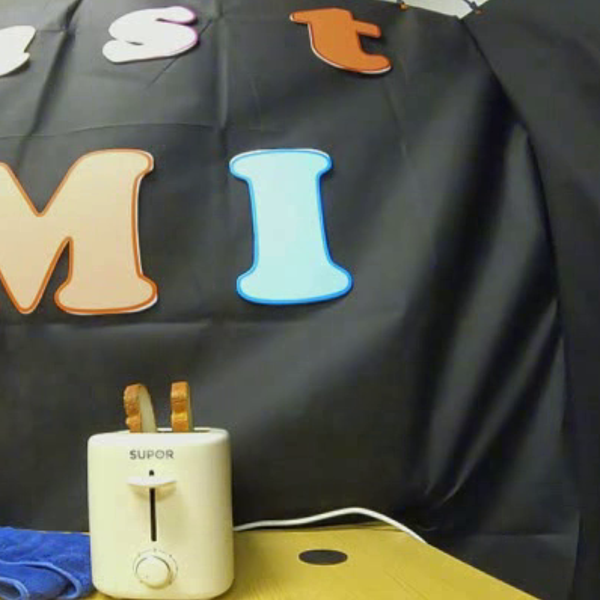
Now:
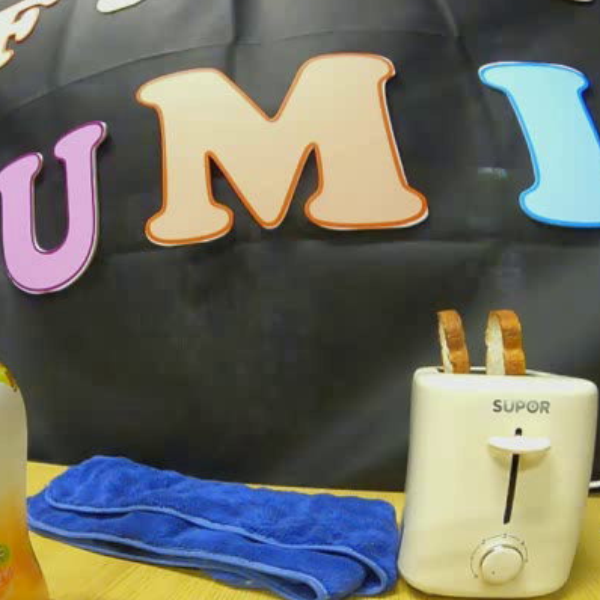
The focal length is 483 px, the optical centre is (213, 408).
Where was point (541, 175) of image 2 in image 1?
[260, 259]
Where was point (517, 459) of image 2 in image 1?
[153, 492]
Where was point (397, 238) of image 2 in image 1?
[129, 321]
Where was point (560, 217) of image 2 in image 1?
[267, 296]
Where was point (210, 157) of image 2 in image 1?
out of view
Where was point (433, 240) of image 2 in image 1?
[159, 321]
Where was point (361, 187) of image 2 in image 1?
[103, 277]
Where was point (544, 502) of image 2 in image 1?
[182, 525]
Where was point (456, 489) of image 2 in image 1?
[115, 517]
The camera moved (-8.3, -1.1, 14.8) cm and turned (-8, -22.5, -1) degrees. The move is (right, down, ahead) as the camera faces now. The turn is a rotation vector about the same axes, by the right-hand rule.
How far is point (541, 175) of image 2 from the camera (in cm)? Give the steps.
Same point in image 1: (260, 259)
Lens distortion: too large to triangulate
Estimated depth ≈ 45.7 cm
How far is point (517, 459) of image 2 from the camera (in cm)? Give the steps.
Same point in image 1: (153, 492)
Lens distortion: too large to triangulate
Estimated depth ≈ 26.9 cm
